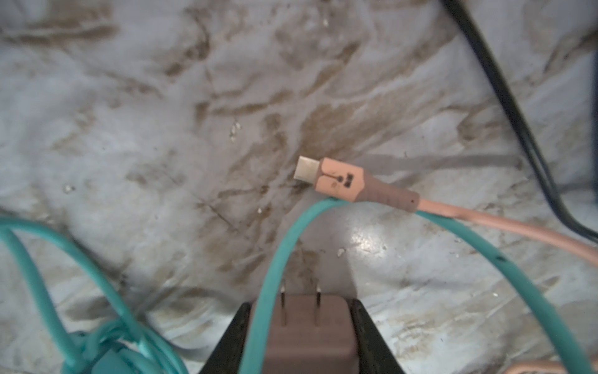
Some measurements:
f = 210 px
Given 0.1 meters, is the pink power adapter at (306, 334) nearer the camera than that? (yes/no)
yes
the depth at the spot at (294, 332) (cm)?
Depth: 7.3 centimeters.
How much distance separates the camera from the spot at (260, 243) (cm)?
Looks like 8.2 centimeters.
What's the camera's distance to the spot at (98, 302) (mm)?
Its depth is about 90 millimeters.
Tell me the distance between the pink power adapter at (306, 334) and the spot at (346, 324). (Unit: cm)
Straight line: 1.5 centimeters.
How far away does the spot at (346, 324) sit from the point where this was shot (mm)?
I'd estimate 76 millimeters.
